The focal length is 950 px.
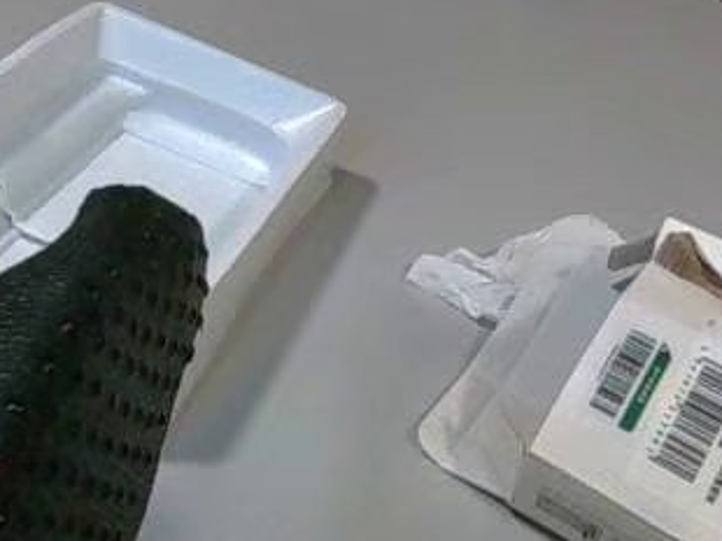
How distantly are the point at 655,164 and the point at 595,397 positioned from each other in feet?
0.718

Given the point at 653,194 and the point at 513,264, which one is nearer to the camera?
the point at 513,264

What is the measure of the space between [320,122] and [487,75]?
0.531 ft

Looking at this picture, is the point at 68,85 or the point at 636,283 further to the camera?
the point at 68,85

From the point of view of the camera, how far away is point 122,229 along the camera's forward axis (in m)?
0.088

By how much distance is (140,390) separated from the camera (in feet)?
0.279

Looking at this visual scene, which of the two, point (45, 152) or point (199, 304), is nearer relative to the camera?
point (199, 304)

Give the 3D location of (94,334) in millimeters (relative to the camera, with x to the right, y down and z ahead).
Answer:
(-21, 5, 77)

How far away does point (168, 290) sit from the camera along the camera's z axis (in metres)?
0.092

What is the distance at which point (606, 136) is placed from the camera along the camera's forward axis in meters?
0.437

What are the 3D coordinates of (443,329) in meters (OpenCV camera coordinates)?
(0.027, 0.019, 0.304)

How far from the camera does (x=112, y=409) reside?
0.262 feet

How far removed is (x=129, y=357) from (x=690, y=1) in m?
0.636

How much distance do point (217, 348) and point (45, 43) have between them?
4.61 inches

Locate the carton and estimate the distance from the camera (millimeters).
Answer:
[681,416], 229 millimeters

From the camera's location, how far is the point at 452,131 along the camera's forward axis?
408 mm

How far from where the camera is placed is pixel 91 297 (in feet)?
0.257

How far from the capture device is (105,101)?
33.5 cm
